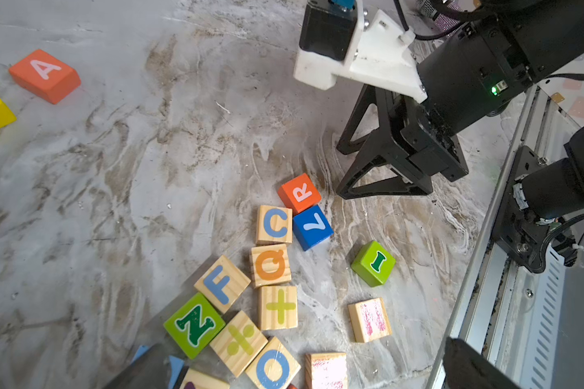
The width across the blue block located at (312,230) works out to 0.03 metres.
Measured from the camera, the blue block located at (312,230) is 0.25 metres away.
